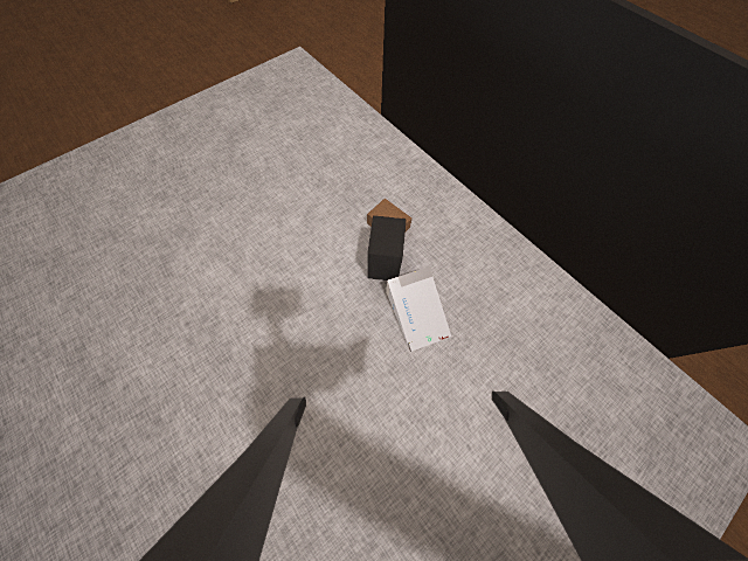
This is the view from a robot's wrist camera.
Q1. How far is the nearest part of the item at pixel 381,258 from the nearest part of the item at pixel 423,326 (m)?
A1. 0.009 metres.

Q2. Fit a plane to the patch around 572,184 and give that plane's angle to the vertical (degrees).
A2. 0 degrees.

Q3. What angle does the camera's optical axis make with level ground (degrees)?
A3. 67 degrees.

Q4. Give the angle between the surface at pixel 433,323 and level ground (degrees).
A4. 24 degrees.

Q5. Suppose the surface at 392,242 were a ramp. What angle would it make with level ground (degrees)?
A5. 0 degrees.

